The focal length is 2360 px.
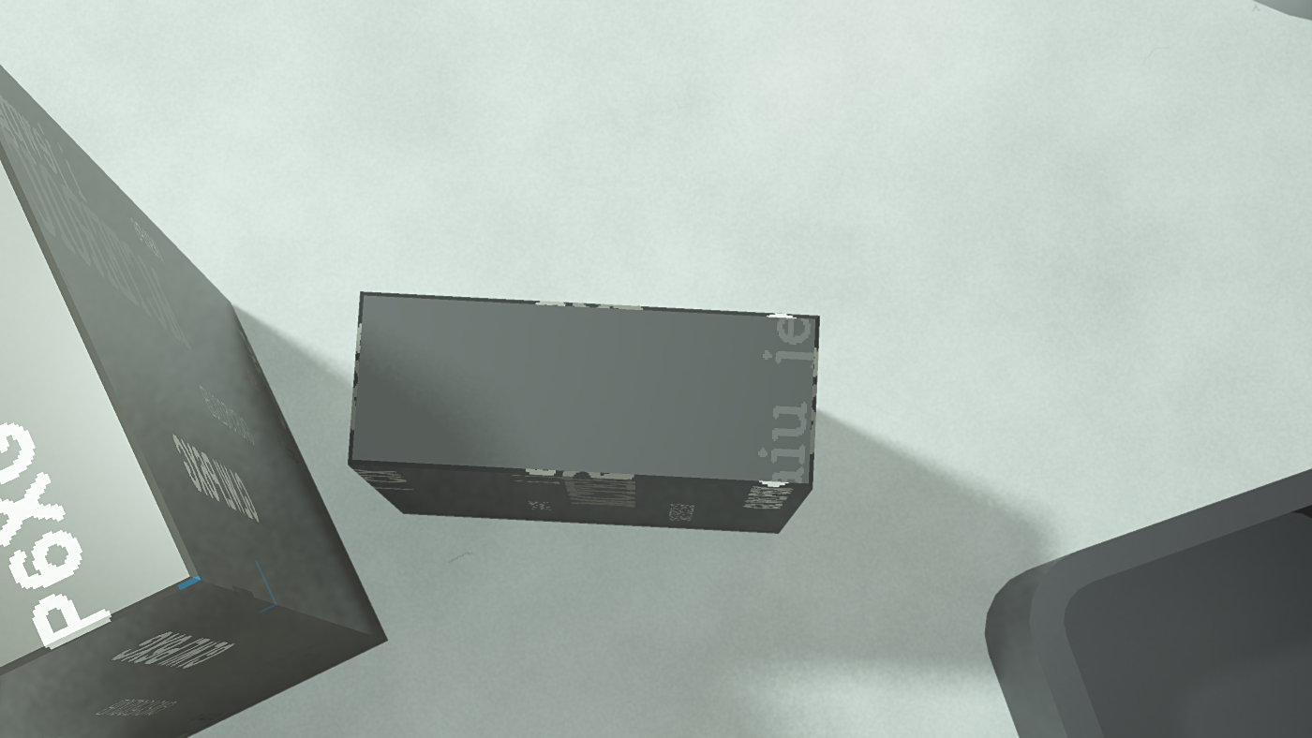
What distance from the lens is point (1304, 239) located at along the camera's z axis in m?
0.480

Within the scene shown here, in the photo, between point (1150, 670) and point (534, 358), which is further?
point (1150, 670)

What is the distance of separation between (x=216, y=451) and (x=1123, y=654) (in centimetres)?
20.7

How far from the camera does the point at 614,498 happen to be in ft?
1.355

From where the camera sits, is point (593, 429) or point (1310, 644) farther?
point (1310, 644)

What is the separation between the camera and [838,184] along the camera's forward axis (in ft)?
1.578

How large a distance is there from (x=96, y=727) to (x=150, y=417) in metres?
0.095

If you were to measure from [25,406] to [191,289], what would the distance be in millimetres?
144

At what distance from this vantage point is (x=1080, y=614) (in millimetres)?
465

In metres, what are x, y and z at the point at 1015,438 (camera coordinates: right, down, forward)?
(0.072, 0.014, 0.473)

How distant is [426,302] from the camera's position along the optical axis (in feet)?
1.254

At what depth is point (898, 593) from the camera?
46.9 centimetres

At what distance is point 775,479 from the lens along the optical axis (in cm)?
37.8

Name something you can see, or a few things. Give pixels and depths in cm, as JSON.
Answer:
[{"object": "box", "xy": [585, 411], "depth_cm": 38.0}]

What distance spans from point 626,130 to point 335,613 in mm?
137

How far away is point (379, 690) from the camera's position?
465 millimetres

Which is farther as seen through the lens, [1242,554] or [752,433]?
[1242,554]

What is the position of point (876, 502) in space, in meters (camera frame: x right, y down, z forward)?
(0.044, 0.027, 0.471)
